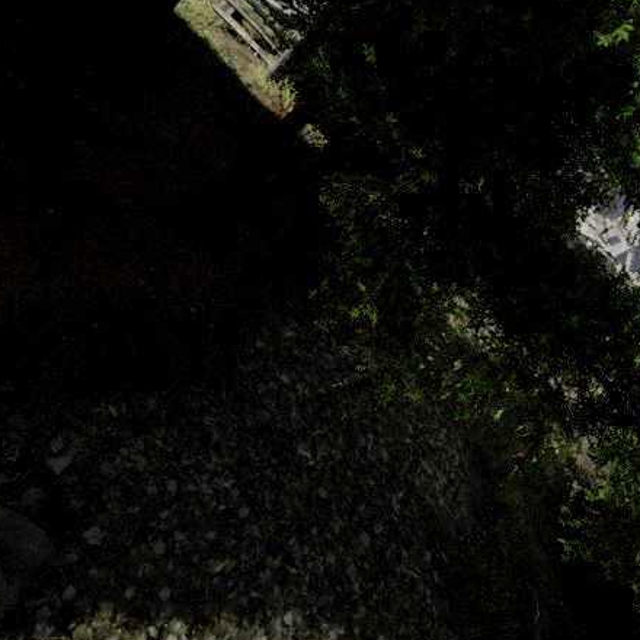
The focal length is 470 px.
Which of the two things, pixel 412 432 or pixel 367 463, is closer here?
pixel 367 463

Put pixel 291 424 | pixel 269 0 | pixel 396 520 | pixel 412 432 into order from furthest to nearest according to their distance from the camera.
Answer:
pixel 269 0 > pixel 412 432 > pixel 396 520 > pixel 291 424

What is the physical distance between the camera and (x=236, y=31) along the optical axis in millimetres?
13496

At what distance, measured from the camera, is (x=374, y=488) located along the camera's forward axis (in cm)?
877

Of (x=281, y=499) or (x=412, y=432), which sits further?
(x=412, y=432)

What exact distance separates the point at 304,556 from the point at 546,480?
9.34 meters

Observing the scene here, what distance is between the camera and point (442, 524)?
31.3ft

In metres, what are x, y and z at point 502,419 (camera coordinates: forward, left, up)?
(13.36, -5.35, -2.86)

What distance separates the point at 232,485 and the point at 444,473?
207 inches

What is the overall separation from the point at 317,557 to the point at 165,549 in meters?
2.32

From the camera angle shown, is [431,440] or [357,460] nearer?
[357,460]

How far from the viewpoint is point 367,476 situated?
8.79 m

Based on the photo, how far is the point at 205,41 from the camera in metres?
12.2

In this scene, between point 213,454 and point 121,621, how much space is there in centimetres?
202

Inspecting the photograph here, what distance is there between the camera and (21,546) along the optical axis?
491 centimetres

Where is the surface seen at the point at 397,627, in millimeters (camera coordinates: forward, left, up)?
(7728, -1273, -4698)

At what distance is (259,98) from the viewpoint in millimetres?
12662

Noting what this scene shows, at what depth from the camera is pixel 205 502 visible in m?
6.67

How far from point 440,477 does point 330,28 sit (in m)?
9.26

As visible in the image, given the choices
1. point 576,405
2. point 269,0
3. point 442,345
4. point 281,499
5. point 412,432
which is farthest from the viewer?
point 269,0

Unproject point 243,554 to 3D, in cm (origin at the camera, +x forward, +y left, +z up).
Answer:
(665, 93, -301)

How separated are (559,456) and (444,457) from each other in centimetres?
689

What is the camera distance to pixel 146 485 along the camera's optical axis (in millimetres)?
6318
